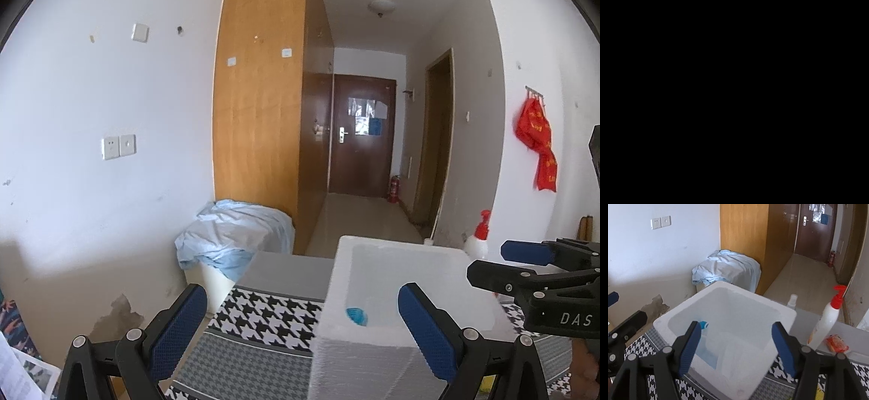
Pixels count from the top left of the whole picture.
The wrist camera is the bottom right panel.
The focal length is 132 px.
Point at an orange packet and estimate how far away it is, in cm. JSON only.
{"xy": [835, 344], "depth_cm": 28.0}
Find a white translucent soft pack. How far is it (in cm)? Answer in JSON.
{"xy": [738, 351], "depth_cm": 29.5}
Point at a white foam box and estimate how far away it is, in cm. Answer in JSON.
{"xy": [684, 313], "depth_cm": 21.4}
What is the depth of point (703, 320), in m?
0.259
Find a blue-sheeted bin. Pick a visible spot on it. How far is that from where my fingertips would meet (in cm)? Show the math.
Where the fingertips would meet: at (737, 325), depth ≈ 12.9 cm
Blue-sheeted bin: at (727, 270), depth ≈ 123.1 cm
Forward = object depth - fingertip depth = 123.1 - 12.9 = 110.2 cm
Right of the fingertips ≈ -8.0 cm
Down from the fingertips ≈ -21.6 cm
Total distance = sqrt(forward^2 + right^2 + down^2) = sqrt(110.2^2 + (-8.0)^2 + (-21.6)^2) = 112.6 cm
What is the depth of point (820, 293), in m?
1.813
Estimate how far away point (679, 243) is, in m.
1.080
